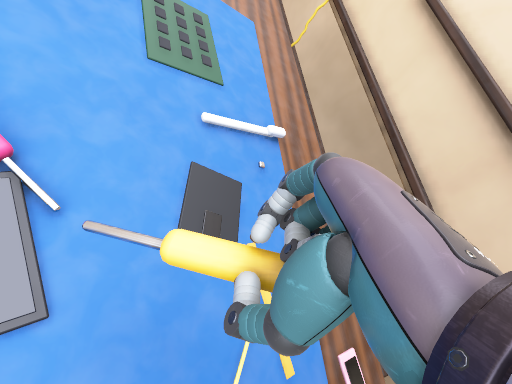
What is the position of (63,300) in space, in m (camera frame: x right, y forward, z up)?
(-0.195, 0.284, -0.110)

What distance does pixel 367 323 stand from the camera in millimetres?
78

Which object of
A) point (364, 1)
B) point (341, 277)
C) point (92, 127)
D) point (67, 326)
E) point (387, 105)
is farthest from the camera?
point (364, 1)

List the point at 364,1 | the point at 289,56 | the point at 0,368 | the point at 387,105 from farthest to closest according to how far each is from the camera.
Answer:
the point at 364,1
the point at 387,105
the point at 289,56
the point at 0,368

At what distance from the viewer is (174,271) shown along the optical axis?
36.5 cm

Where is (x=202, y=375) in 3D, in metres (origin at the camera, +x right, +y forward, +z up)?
(-0.064, 0.333, -0.218)

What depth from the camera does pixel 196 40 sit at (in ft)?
1.966

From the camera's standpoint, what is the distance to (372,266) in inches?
3.18

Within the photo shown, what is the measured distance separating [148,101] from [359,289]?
0.463 meters

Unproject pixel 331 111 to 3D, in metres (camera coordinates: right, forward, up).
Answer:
(0.516, 1.912, 0.550)

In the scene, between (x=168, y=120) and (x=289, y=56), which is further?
(x=289, y=56)

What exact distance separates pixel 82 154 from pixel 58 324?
0.198 meters

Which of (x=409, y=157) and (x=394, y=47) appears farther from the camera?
(x=394, y=47)

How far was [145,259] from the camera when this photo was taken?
1.146ft

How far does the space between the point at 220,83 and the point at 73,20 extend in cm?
26.2

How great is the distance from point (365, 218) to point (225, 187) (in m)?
0.389

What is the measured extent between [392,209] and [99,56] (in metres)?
0.498

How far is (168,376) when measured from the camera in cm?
31.2

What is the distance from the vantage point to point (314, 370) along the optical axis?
1.422ft

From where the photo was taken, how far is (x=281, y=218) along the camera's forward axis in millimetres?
189

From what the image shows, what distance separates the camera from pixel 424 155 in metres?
0.885

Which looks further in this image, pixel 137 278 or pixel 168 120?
pixel 168 120

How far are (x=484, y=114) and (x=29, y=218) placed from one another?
102.6cm
